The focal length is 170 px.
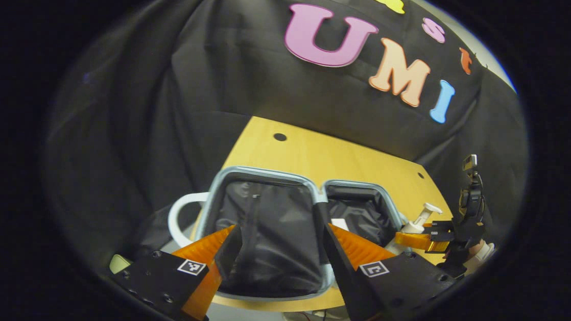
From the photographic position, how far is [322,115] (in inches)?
25.88

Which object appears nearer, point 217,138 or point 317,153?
point 317,153

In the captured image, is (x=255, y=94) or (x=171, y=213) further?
(x=255, y=94)

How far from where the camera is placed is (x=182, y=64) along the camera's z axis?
16.84 inches

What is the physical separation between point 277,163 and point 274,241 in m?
0.289

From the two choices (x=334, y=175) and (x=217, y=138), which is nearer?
(x=334, y=175)

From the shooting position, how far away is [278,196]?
344 mm

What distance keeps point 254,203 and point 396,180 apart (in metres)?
0.620

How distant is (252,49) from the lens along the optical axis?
45.4cm

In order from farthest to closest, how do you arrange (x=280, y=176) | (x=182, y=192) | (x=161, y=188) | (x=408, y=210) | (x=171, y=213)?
1. (x=182, y=192)
2. (x=161, y=188)
3. (x=408, y=210)
4. (x=280, y=176)
5. (x=171, y=213)

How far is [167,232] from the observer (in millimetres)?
666

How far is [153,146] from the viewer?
50.4 centimetres

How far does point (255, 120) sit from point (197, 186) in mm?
584

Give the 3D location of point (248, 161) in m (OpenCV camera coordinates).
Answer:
(-0.109, 0.002, 0.478)

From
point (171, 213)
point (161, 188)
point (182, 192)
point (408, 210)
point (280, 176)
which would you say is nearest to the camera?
point (171, 213)

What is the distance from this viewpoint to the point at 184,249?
0.078 metres

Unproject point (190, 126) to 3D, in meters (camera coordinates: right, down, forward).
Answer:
(-0.434, -0.175, 0.642)

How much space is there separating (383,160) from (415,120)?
303mm

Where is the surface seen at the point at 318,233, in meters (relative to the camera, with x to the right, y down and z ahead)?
(0.063, 0.159, 0.280)

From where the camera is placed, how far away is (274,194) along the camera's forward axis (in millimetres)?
348

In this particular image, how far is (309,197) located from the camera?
0.353 m

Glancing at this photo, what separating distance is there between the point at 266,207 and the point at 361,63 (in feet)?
2.058

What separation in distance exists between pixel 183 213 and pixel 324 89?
99.2cm
